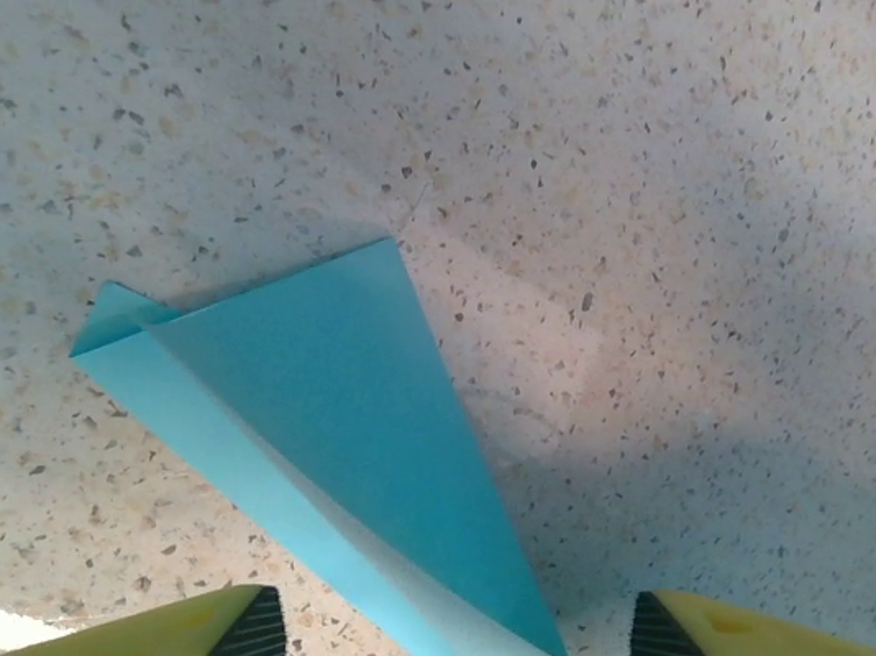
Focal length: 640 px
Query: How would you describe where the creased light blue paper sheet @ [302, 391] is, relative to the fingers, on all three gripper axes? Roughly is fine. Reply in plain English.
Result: The move is 37 mm left, 4 mm up and 63 mm forward.
